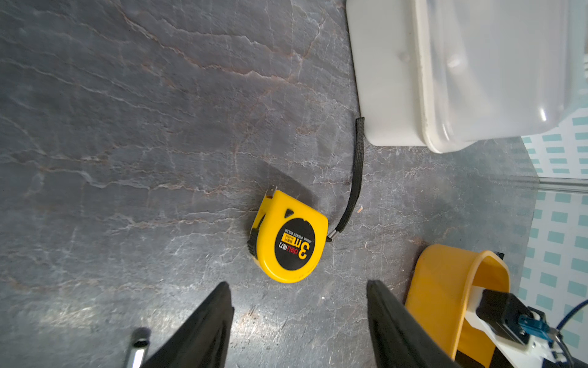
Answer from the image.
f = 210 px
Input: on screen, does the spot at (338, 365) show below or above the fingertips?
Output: below
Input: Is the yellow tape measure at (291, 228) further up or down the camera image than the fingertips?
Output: up
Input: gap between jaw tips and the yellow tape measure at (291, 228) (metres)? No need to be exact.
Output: 0.05
